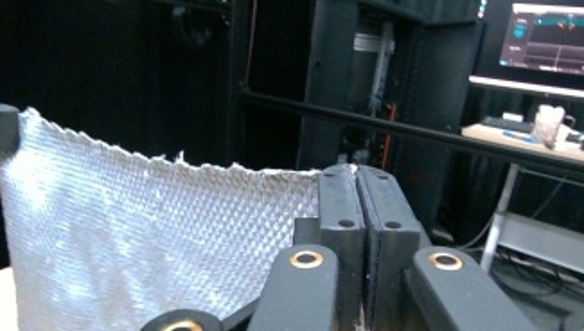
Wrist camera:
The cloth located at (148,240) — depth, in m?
0.19 m
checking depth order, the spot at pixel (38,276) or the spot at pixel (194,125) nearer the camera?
The spot at pixel (38,276)
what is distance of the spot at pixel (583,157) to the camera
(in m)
1.00 m
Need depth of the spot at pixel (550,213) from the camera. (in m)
1.66 m
